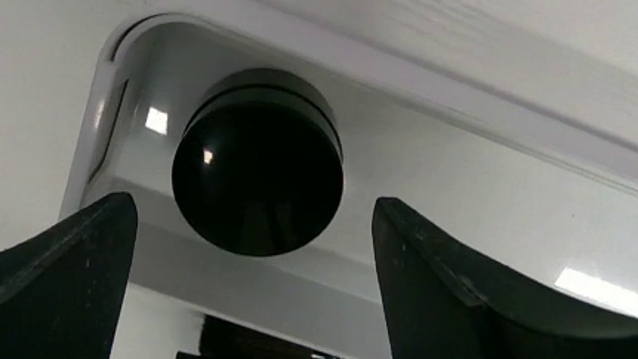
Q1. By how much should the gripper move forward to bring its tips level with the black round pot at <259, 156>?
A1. approximately 0.3 inches

